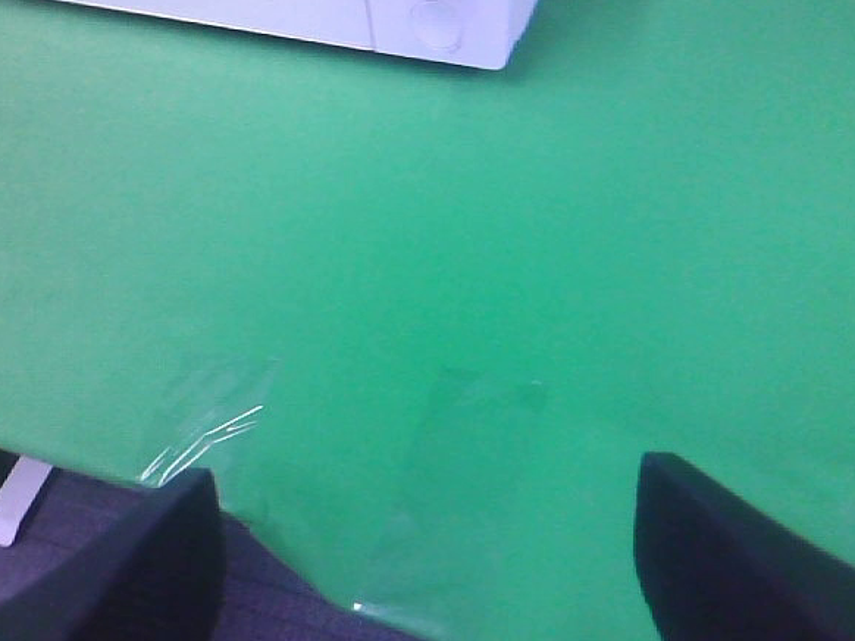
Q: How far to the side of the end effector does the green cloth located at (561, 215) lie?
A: Right: 9.2 cm
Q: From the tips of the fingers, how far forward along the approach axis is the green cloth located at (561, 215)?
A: About 31.9 cm
